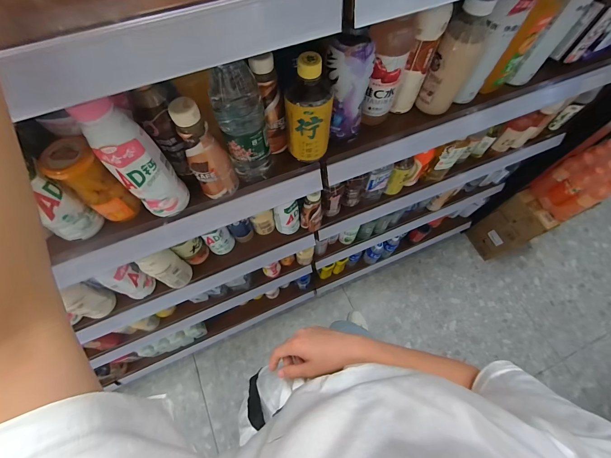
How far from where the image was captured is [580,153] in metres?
1.041

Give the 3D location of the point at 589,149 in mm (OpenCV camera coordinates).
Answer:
(1062, -297, 1034)

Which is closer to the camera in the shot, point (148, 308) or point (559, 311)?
point (148, 308)

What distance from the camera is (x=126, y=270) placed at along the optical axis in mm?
593

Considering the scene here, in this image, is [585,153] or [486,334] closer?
[585,153]

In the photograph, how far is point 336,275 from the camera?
1364 millimetres

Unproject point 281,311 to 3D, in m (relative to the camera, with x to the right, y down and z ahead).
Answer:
(-0.124, 0.435, 1.450)

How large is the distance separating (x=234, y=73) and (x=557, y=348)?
188.9 centimetres

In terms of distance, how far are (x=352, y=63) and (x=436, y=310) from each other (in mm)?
1446

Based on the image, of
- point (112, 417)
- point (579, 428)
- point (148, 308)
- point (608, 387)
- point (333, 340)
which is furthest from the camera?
point (608, 387)

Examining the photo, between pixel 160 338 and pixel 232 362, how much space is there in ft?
1.458

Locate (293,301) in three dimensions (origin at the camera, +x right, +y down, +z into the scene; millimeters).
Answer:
(-60, 379, 1436)

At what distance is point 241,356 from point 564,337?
163.8 centimetres

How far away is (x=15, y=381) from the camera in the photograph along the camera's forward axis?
145 millimetres

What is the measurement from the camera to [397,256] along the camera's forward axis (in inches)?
61.53

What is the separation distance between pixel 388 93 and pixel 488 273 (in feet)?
4.861

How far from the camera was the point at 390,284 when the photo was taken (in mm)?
1531

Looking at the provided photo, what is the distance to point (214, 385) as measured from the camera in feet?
4.484

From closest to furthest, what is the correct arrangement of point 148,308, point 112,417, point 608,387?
1. point 112,417
2. point 148,308
3. point 608,387

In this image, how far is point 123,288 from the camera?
605mm

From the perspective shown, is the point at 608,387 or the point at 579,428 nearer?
the point at 579,428

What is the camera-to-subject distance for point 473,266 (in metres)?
1.581

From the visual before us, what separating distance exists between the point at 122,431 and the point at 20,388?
0.060 meters
